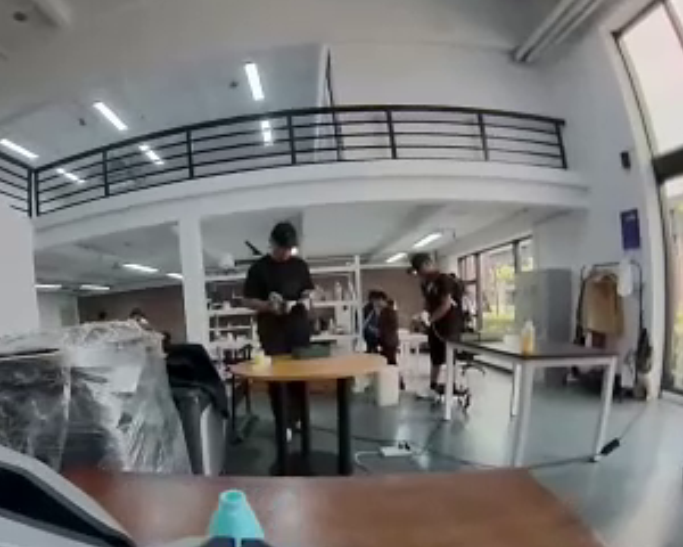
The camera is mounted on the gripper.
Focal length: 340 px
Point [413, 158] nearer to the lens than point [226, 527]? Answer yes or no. No.
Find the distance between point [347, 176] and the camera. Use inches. 152.2in.
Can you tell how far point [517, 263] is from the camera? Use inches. 215.2in.
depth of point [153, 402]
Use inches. 37.3in.
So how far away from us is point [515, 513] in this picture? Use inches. 17.9in.
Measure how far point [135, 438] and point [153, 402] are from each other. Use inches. 6.7in.
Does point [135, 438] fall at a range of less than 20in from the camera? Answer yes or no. No.
